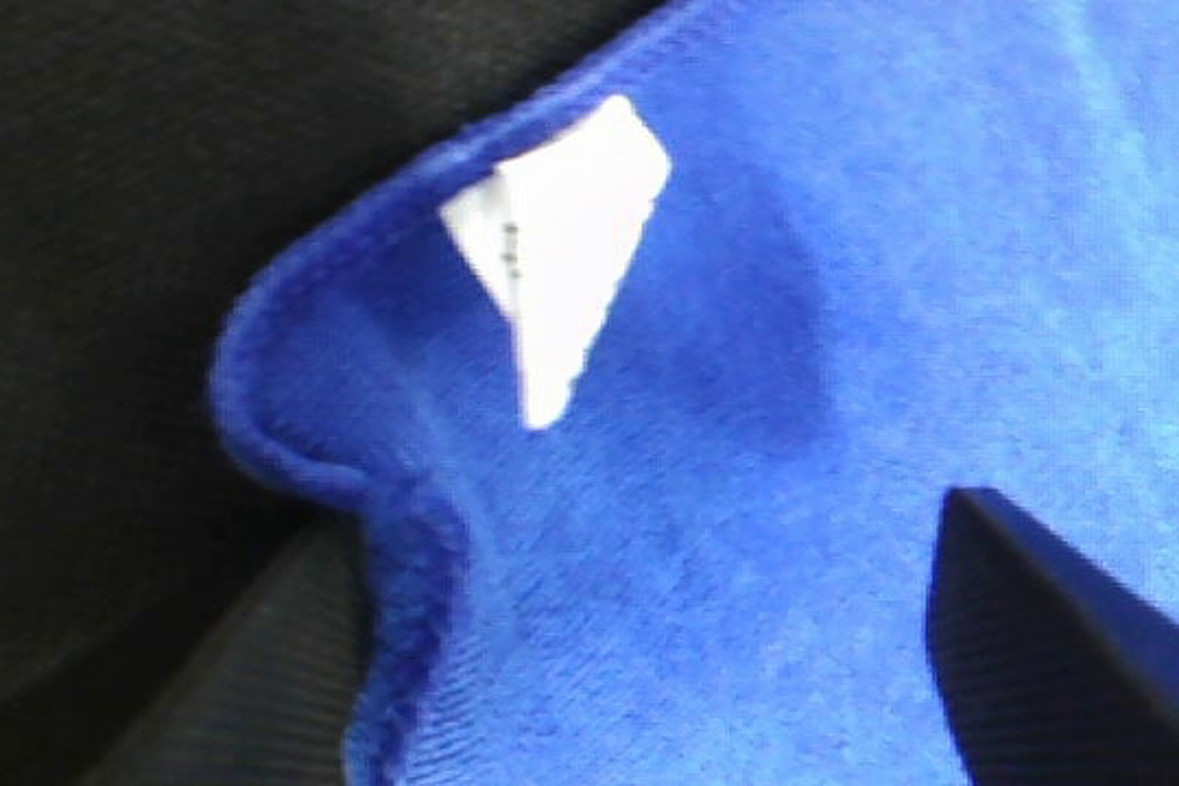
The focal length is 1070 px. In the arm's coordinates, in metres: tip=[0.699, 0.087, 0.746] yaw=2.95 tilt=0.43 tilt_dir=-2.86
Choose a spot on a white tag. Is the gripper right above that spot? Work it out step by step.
White tag: pixel (557, 245)
Where the gripper would land: (602, 525)
Offset right in the image ≈ -0.007 m
Offset up in the image ≈ 0.035 m
Image right, in the arm's axes = (cos(yaw), sin(yaw)) = (cos(2.95), sin(2.95)) = (-0.982, 0.190)
Image up, in the arm's axes = (-sin(yaw), cos(yaw)) = (-0.190, -0.982)
Move = offset right * image right + offset up * image up = -0.007 * (-0.982, 0.190) + 0.035 * (-0.190, -0.982) = (0.000, -0.036) m
New position = tip + move = (0.699, 0.087) + (0.000, -0.036) = (0.699, 0.051) m
Distance to move = sqrt(0.000^2 + (-0.036)^2) = 0.036 m
Lined up (within 0.02 m)? 0.036 >= 0.02, so no
